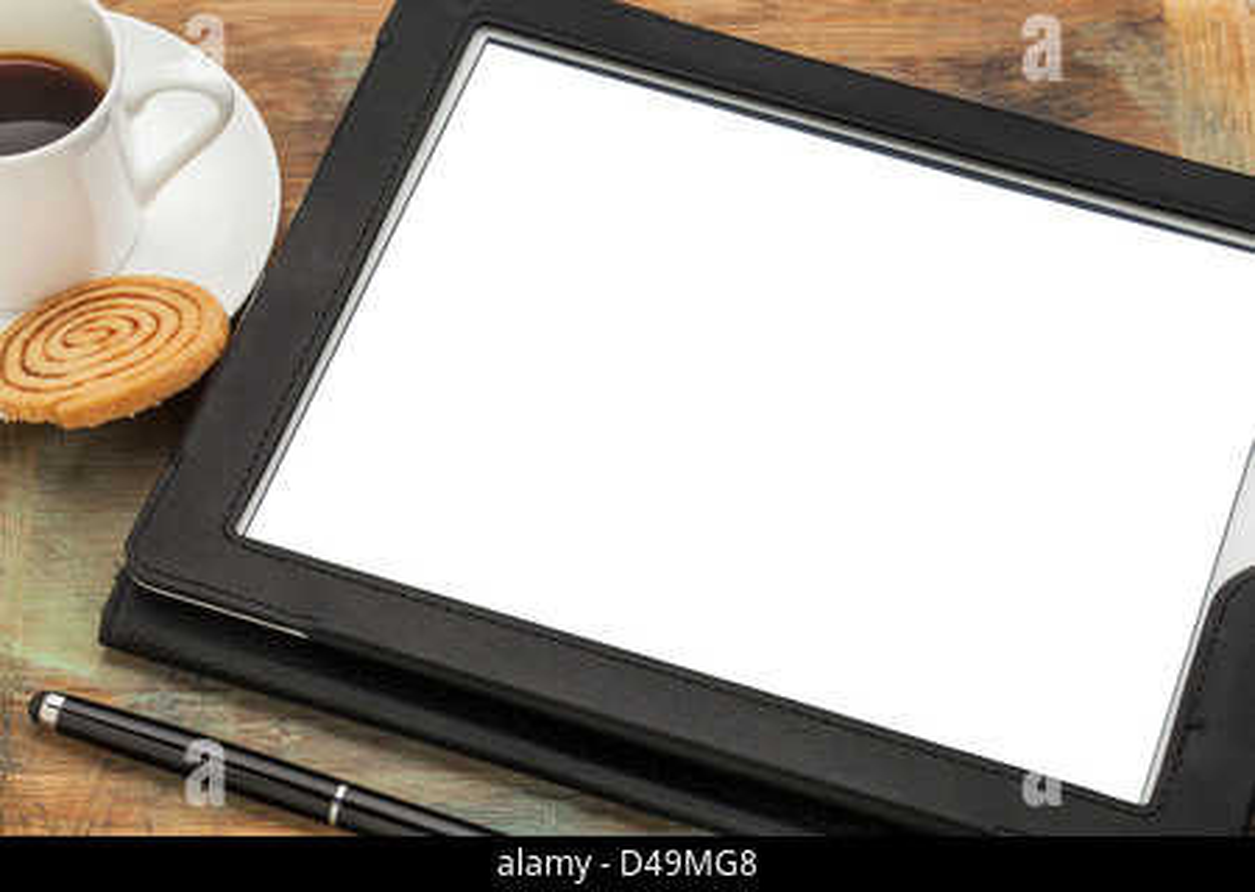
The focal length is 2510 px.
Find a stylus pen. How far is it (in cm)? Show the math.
Position in the image: (241, 770)
Edges: (29, 709), (492, 832)
Apparent size = sqrt((492 - 29)**2 + (832 - 709)**2) = 479 px
True size ~ 9.3 cm
Distance = focal length * true size / apparent size = 2510 * 9.3 / 479 = 48.7 cm
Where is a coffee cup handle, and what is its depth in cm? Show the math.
Position in the image: (193, 140)
Edges: (138, 199), (204, 59)
Apparent size = sqrt((204 - 138)**2 + (199 - 59)**2) = 155 px
True size ~ 3.2 cm
Distance = focal length * true size / apparent size = 2510 * 3.2 / 155 = 51.8 cm
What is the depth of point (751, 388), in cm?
49.9
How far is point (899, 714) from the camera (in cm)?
47.3
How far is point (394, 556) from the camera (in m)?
0.485
